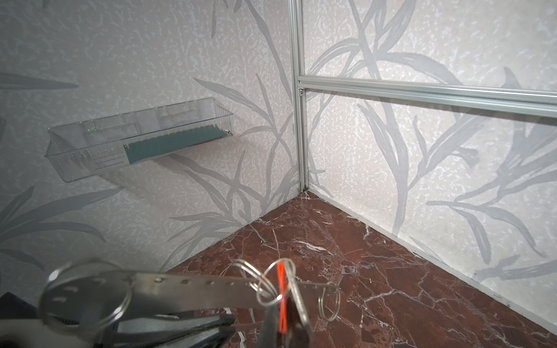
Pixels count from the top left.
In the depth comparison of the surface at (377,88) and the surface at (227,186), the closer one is the surface at (377,88).
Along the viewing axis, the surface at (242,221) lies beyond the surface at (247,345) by 38.6 cm.
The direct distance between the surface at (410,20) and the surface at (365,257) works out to 53.2 cm.
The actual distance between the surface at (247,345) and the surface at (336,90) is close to 63.7 cm.
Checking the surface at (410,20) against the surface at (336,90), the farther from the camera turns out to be the surface at (336,90).
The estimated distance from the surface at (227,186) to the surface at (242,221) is 16.0 cm.
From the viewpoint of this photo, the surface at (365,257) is 60.0 cm away.
